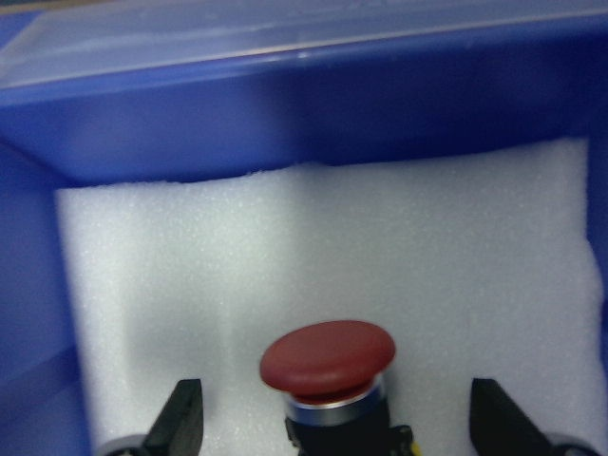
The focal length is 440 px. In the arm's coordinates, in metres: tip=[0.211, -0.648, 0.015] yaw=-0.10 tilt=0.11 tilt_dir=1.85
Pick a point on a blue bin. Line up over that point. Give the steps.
Blue bin: pixel (284, 104)
Spot straight below the gripper: (340, 387)
Offset right in the picture ≈ -0.014 m
Offset up in the picture ≈ 0.091 m
Picture right, in the arm's axes = (cos(yaw), sin(yaw)) = (cos(-0.10), sin(-0.10)) = (0.995, -0.100)
Picture up, in the arm's axes = (-sin(yaw), cos(yaw)) = (0.100, 0.995)
Move = offset right * picture right + offset up * picture up = -0.014 * (0.995, -0.100) + 0.091 * (0.100, 0.995) = (-0.005, 0.092) m
Target = tip + move = (0.211, -0.648) + (-0.005, 0.092) = (0.206, -0.556) m
Distance to move = sqrt((-0.005)^2 + 0.092^2) = 0.092 m
Lined up before the move (within 0.02 m)? 0.092 >= 0.02, so no
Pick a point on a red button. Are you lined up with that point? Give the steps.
Red button: pixel (329, 353)
Spot straight below the gripper: (340, 387)
Offset right in the picture ≈ -0.004 m
Offset up in the picture ≈ 0.026 m
Picture right, in the arm's axes = (cos(yaw), sin(yaw)) = (cos(-0.10), sin(-0.10)) = (0.995, -0.100)
Picture up, in the arm's axes = (-sin(yaw), cos(yaw)) = (0.100, 0.995)
Move = offset right * picture right + offset up * picture up = -0.004 * (0.995, -0.100) + 0.026 * (0.100, 0.995) = (-0.001, 0.026) m
Target = tip + move = (0.211, -0.648) + (-0.001, 0.026) = (0.210, -0.622) m
Distance to move = sqrt((-0.001)^2 + 0.026^2) = 0.026 m
Lined up (within 0.02 m)? 0.026 >= 0.02, so no
